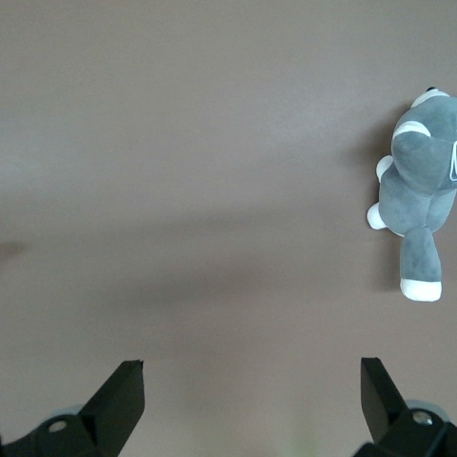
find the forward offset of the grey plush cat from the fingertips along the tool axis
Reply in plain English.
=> 0.260 m from the fingertips.
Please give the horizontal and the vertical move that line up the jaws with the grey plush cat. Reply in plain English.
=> Approximately 0.204 m right and 0.130 m up.
